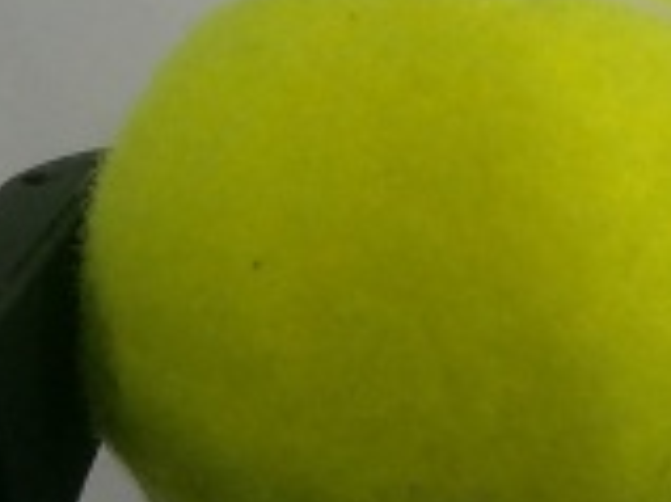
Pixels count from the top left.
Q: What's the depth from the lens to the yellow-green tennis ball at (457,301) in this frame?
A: about 6.8 centimeters
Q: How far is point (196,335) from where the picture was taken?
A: about 7.3 centimeters
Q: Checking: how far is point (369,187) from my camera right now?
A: about 6.8 centimeters
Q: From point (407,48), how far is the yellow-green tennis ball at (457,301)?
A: about 2.0 centimeters
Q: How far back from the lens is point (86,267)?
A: about 8.2 centimeters
